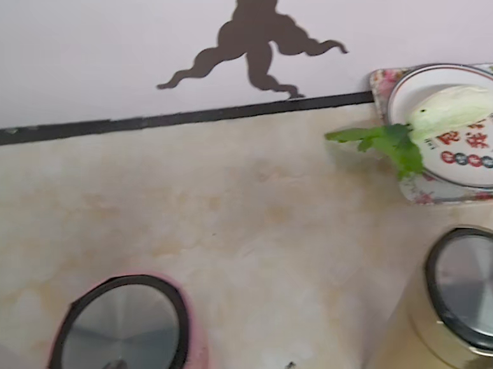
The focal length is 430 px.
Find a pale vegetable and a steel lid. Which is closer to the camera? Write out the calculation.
Pale vegetable: pixel (460, 106), depth ≈ 52.1 cm
Steel lid: pixel (485, 281), depth ≈ 20.9 cm
Depths: 20.9 < 52.1
Closer to the camera: steel lid
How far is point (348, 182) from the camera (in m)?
0.51
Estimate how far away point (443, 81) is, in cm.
59.5
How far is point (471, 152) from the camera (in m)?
0.53
